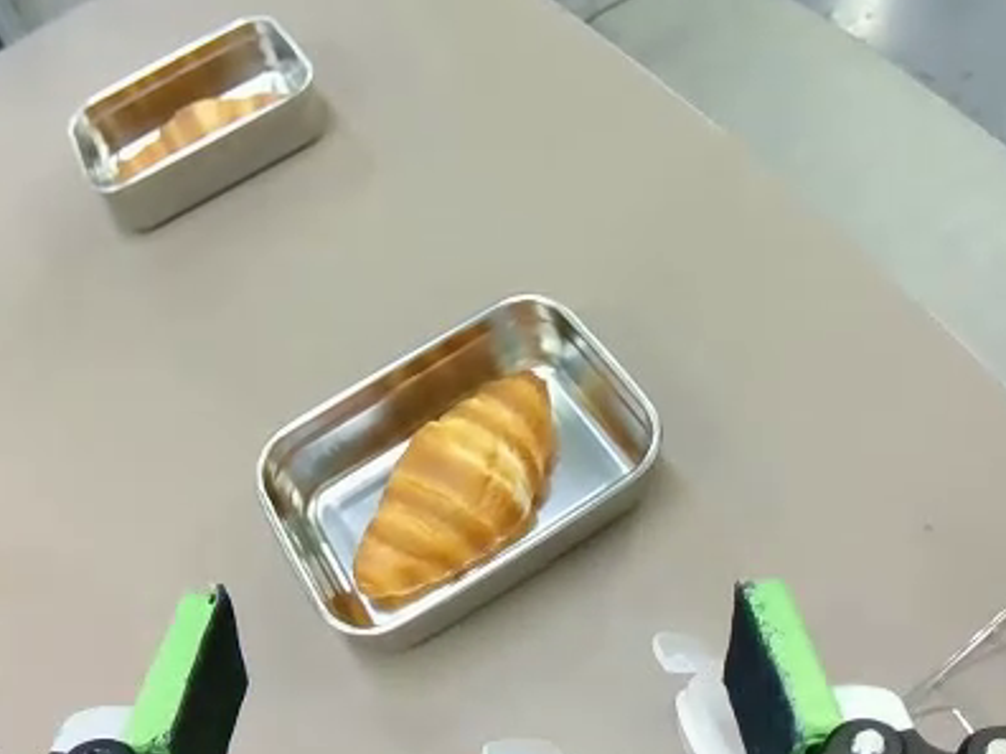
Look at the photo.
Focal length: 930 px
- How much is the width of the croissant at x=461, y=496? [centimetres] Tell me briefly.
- Maybe 6.6 centimetres.
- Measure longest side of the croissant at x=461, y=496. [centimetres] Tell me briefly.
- 11.1 centimetres end to end.
